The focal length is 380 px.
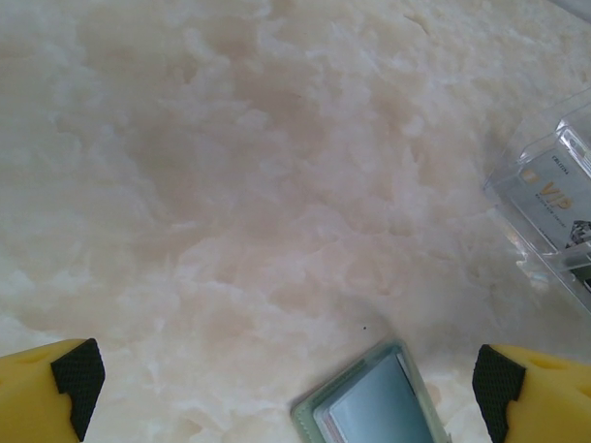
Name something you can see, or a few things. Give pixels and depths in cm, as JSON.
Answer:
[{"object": "bench", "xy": [224, 180], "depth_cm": 23.4}]

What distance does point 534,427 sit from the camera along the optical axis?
0.242 ft

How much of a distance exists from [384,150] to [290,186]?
0.280ft

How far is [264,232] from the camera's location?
236 millimetres

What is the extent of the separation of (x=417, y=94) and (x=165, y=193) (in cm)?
22.0

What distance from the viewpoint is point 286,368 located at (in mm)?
223

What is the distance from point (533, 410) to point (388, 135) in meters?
0.24

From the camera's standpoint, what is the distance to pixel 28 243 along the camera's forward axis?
18.5 cm

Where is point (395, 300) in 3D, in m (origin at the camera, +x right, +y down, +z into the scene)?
(0.069, 0.054, 0.263)

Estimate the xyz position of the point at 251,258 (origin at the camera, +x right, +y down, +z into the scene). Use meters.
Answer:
(-0.027, 0.022, 0.229)

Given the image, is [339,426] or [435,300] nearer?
[339,426]

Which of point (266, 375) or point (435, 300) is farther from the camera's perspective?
point (435, 300)

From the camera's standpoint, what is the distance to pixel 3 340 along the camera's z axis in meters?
0.17

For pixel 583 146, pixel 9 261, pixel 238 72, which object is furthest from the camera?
pixel 583 146

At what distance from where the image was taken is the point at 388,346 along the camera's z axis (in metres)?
0.25

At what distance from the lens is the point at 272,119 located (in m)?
0.26

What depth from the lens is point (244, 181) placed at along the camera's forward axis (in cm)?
23.9

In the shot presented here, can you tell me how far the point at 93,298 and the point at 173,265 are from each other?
43mm
